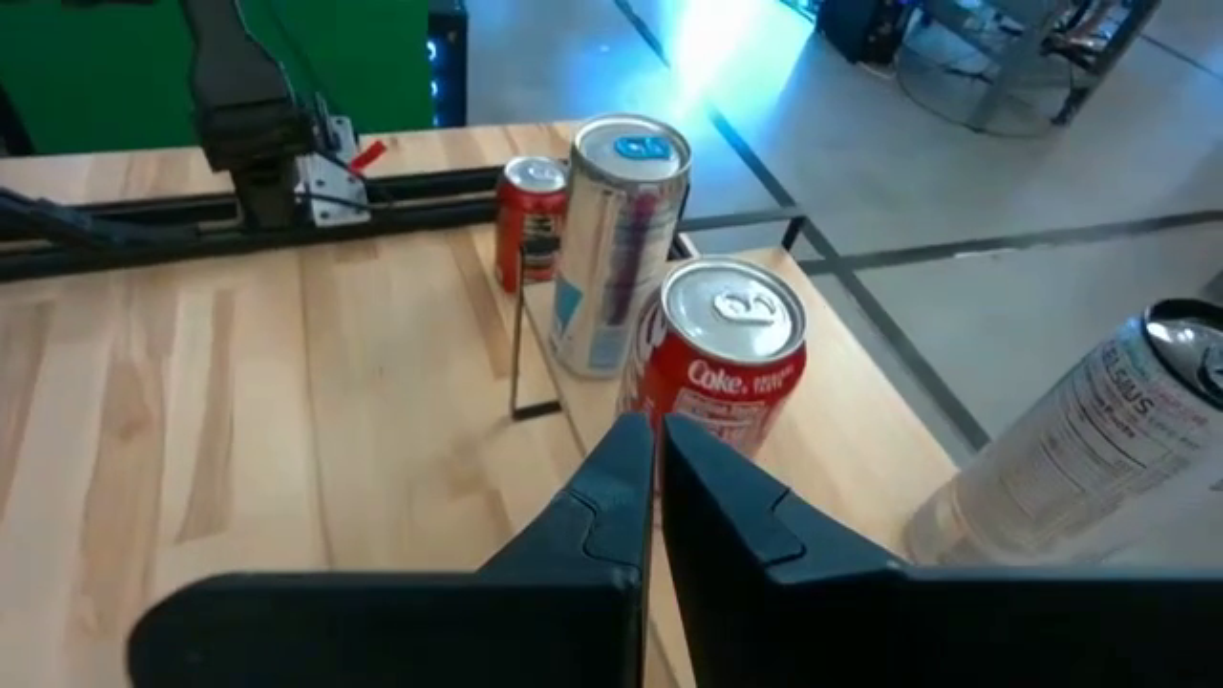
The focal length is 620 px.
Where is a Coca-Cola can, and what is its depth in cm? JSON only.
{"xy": [715, 365], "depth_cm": 21.2}
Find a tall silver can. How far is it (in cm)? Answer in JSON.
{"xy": [1101, 465], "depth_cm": 20.4}
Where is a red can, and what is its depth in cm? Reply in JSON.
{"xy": [532, 174], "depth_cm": 51.9}
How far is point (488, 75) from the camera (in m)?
2.62
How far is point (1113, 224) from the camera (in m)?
2.46
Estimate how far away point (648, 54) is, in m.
2.98
